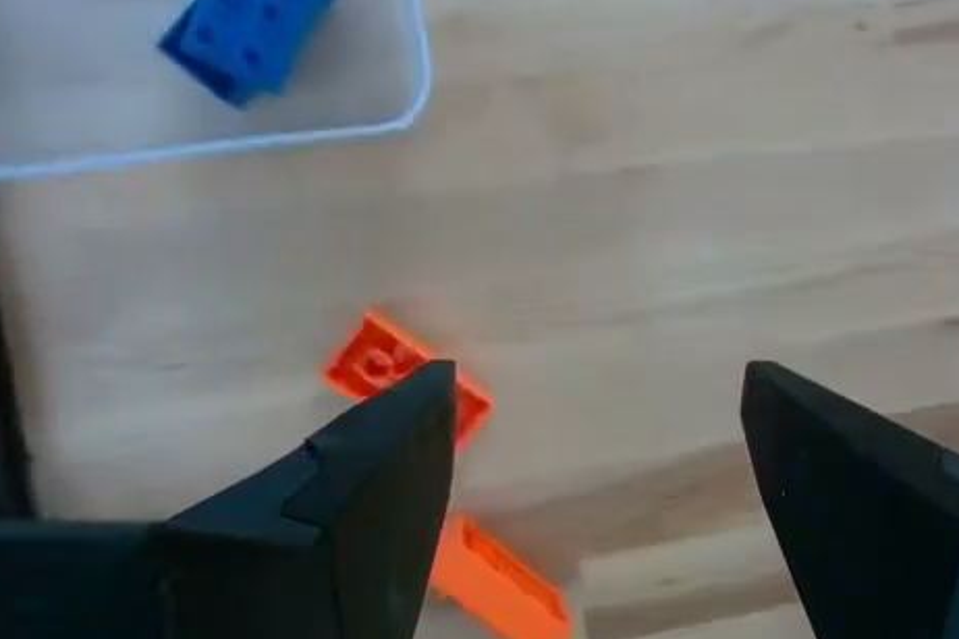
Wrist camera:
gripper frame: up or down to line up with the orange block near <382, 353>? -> down
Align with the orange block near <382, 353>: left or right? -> left
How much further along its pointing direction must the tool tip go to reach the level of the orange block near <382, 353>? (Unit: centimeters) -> 14.9
